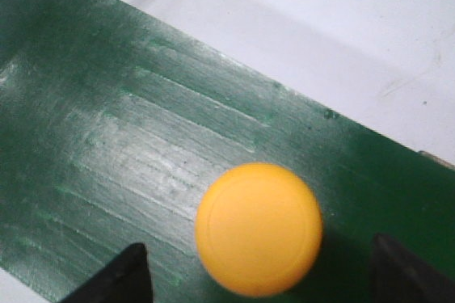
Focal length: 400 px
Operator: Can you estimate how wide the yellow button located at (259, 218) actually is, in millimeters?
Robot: 38 mm
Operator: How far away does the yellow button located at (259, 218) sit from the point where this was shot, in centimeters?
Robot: 11.7 cm
